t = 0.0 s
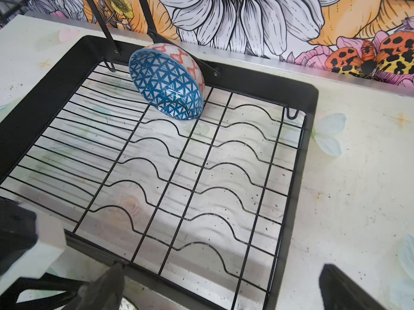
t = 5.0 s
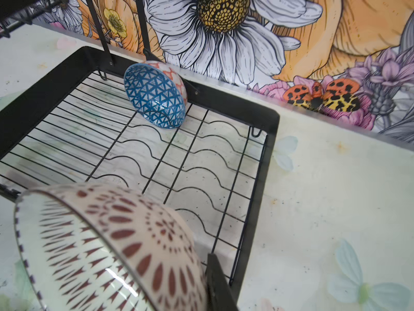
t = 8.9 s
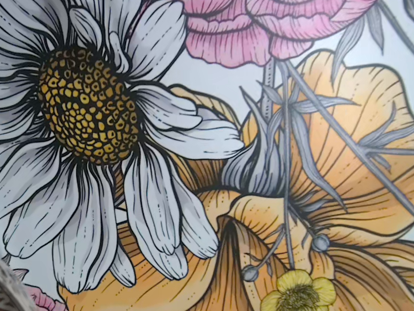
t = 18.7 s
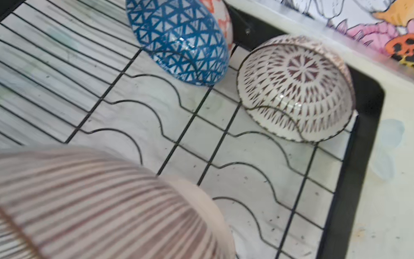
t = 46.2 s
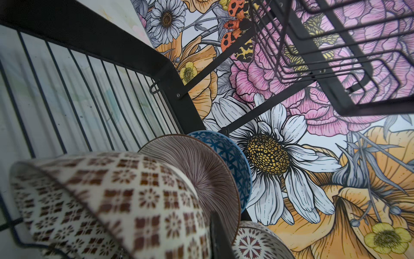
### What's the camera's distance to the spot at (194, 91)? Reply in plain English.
The spot at (194, 91) sits about 40.7 centimeters away.

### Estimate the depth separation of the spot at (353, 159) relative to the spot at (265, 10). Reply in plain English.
Something like 9.3 centimeters.

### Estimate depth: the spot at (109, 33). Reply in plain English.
Roughly 17.1 centimeters from the viewpoint.

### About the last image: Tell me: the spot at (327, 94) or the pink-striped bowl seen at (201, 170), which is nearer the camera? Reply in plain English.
That would be the pink-striped bowl seen at (201, 170).

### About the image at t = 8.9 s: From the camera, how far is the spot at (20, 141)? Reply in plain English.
26.9 centimeters, roughly.

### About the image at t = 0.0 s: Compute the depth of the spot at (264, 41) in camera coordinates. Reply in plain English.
About 39.6 centimeters from the camera.

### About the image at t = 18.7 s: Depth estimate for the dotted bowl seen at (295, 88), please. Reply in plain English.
The dotted bowl seen at (295, 88) sits about 30.5 centimeters away.

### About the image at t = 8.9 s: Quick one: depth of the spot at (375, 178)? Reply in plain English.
It's about 31.3 centimeters away.

